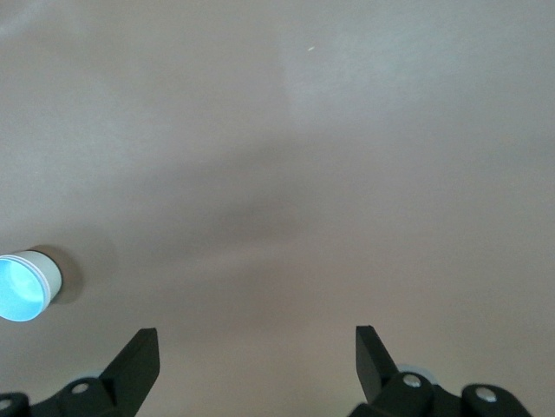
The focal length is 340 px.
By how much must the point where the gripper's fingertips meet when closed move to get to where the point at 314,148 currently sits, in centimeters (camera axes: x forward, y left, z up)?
(33.9, -6.3, 15.2)

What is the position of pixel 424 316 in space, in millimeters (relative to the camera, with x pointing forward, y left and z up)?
(565, -245, -180)

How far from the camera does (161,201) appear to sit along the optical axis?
22.05 inches

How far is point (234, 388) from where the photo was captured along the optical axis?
0.660 metres

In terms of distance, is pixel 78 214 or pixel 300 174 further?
pixel 78 214

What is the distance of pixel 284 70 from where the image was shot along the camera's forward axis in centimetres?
47.6

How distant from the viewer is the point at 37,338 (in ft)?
2.239

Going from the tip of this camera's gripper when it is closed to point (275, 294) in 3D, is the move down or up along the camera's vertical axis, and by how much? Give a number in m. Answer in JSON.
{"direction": "down", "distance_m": 0.089}

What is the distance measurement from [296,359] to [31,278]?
49.2 centimetres

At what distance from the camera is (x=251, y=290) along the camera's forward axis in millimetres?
589

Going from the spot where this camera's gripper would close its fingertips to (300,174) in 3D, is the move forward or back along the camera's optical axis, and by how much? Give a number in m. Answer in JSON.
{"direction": "forward", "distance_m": 0.354}

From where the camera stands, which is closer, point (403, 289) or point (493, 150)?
point (493, 150)

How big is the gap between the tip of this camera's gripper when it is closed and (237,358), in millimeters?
527

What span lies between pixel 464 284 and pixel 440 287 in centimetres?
3.8

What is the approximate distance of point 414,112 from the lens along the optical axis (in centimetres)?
47.1

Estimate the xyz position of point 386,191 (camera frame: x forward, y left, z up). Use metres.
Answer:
(0.507, -0.161, 0.028)

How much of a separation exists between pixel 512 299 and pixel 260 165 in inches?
18.06

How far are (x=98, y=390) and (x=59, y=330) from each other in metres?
0.712

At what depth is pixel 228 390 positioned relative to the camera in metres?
0.663

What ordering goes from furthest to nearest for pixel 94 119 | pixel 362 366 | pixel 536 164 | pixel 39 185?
pixel 39 185 > pixel 94 119 > pixel 536 164 > pixel 362 366

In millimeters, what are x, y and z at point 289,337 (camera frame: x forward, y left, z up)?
(608, -17, -232)

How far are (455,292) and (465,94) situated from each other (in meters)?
0.308

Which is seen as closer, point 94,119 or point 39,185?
point 94,119

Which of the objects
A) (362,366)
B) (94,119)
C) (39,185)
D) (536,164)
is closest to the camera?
(362,366)

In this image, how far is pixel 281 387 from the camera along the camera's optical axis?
2.117 ft

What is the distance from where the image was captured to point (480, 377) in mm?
585

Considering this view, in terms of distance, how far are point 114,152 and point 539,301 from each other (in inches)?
28.56
